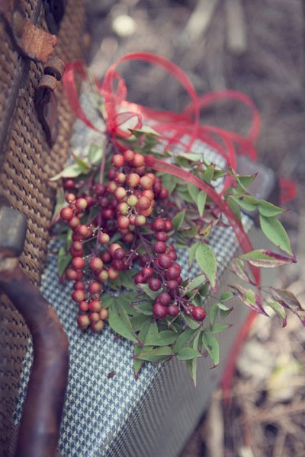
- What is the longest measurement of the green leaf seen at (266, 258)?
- Around 1.2 inches long.
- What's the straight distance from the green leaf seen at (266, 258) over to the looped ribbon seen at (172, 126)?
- approx 5.0 inches
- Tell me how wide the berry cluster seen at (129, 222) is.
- About 2.3 inches across.
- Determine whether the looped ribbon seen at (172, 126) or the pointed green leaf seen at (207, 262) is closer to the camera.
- It looks like the pointed green leaf is nearer.
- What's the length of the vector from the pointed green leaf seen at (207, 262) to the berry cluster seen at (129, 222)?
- It comes to 1.9 inches.
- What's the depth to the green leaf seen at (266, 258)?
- Roughly 15.5 inches.
